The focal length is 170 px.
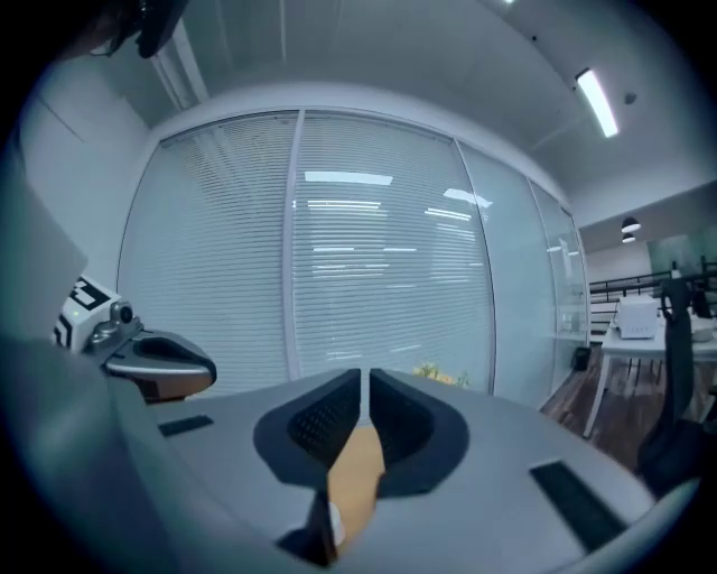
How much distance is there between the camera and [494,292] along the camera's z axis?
2.901 feet

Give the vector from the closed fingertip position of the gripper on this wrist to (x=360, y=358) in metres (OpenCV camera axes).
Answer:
(-0.009, 0.257, 0.586)

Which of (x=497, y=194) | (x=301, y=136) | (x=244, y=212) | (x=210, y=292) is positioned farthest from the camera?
(x=497, y=194)

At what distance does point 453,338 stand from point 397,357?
327 millimetres

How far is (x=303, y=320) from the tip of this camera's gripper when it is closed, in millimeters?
603

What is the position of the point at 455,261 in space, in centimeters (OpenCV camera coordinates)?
(49.3, -13.1, 84.1)

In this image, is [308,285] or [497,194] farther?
[497,194]

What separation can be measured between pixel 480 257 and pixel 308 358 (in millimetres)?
1063

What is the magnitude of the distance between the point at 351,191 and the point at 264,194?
40.6 centimetres

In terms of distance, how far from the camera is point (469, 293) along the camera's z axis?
2.782 feet

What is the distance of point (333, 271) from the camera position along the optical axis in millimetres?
698

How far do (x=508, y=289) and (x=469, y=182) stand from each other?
772 millimetres

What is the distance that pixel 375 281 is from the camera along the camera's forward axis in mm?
735

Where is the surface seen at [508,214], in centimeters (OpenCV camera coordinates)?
(111.7, -55.4, 101.5)

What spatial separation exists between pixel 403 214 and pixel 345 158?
42.9 cm

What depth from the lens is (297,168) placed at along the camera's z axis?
0.696 metres

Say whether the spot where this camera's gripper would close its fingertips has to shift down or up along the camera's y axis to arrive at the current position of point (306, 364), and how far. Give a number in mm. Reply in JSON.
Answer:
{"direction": "down", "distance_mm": 272}

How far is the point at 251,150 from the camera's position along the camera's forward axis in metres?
0.651

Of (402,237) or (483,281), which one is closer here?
(402,237)

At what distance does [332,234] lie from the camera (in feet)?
2.327

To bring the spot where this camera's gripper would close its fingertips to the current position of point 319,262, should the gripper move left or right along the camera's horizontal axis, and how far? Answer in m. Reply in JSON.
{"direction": "left", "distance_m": 0.177}

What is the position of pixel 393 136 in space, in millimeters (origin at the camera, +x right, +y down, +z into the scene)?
(188, -944, 848)

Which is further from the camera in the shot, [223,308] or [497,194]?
[497,194]

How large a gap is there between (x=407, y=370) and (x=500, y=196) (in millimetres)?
1426

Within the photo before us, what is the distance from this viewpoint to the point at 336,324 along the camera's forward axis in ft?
2.243

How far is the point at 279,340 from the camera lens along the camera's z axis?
0.623 metres

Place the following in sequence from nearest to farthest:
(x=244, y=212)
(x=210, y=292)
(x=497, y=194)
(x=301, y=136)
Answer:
(x=210, y=292), (x=244, y=212), (x=301, y=136), (x=497, y=194)
